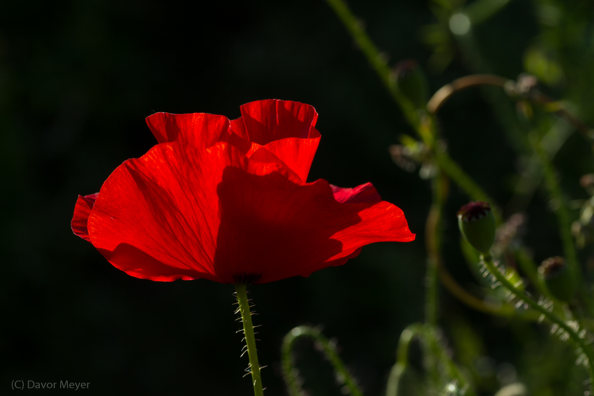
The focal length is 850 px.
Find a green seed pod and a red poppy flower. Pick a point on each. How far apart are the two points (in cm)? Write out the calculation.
Green seed pod: at (477, 225), depth ≈ 20.2 cm
Red poppy flower: at (231, 202), depth ≈ 18.4 cm
Difference in the image plane ≈ 5.7 cm
Depth difference = 20.2 - 18.4 = 1.8 cm
Distance = sqrt(difference in the image plane^2 + depth difference^2) = sqrt(5.7^2 + 1.8^2) = 6.0 cm
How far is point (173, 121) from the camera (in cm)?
20.0
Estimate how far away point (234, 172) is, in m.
0.18
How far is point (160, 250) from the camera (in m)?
0.19
